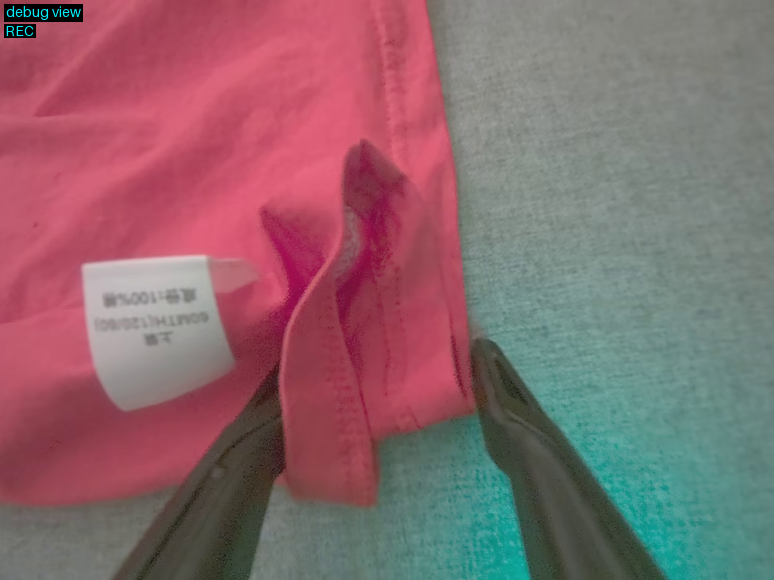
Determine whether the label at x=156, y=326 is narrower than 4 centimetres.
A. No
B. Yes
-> B
